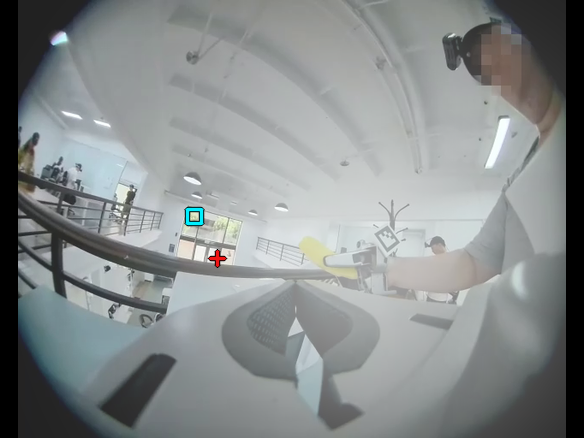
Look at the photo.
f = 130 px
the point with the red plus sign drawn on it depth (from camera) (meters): 6.59
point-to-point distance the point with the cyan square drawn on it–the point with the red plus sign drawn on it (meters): 2.68
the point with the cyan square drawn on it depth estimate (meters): 6.16
